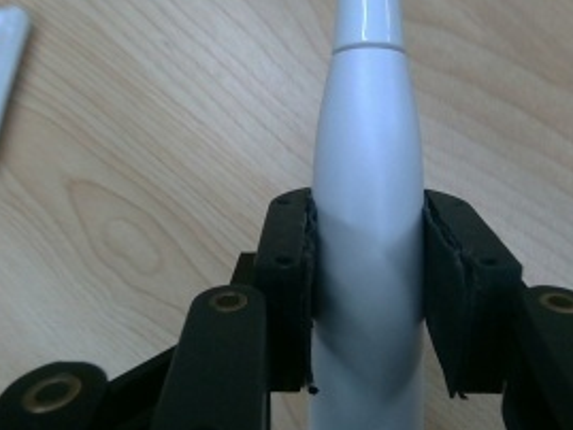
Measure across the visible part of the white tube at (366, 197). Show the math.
Physical span: about 2.2 cm
Edge pixels: (314, 197), (422, 197)
Apparent span = 422 - 314 = 108 px
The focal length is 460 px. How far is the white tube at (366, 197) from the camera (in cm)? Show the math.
Distance from the camera = focal length * physical span / apparent span = 460 * 2.2 / 108 = 9.4 cm
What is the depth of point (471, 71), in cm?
15.5
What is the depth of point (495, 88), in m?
0.153
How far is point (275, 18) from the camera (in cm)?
16.3
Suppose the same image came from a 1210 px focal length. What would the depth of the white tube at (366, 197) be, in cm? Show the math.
Distance from the camera = focal length * physical span / apparent span = 1210 * 2.2 / 108 = 24.6 cm
